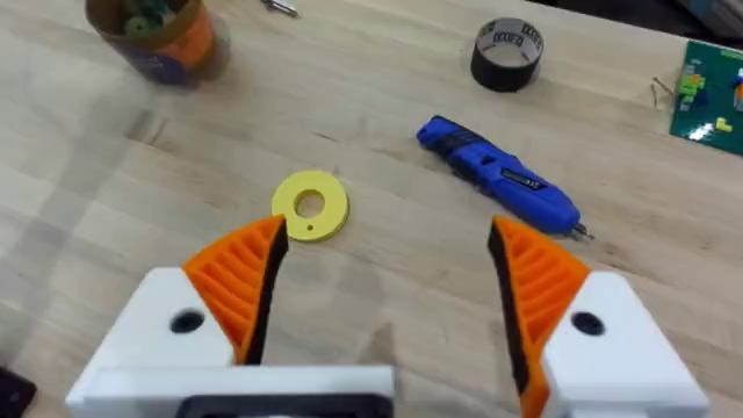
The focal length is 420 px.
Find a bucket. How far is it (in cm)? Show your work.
Pixel: (168, 52)
Opposite edges: (108, 41), (215, 41)
Apparent span = 215 - 108 = 107 px
True span ≈ 13.1 cm
Distance from the camera = focal length * true span / apparent span = 420 * 13.1 / 107 = 51.4 cm
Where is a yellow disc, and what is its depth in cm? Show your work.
Pixel: (316, 228)
Opposite edges: (272, 206), (347, 206)
Apparent span = 347 - 272 = 75 px
True span ≈ 9.0 cm
Distance from the camera = focal length * true span / apparent span = 420 * 9.0 / 75 = 50.4 cm
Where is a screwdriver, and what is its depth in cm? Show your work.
Pixel: (481, 163)
Opposite edges: (425, 125), (592, 237)
Apparent span = sqrt((592 - 425)^2 + (237 - 125)^2) = 201 px
True span ≈ 23.2 cm
Distance from the camera = focal length * true span / apparent span = 420 * 23.2 / 201 = 48.5 cm
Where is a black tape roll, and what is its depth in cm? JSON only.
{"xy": [499, 76], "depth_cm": 54.5}
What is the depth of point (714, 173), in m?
0.505
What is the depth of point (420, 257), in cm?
48.4
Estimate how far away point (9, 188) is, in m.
0.545
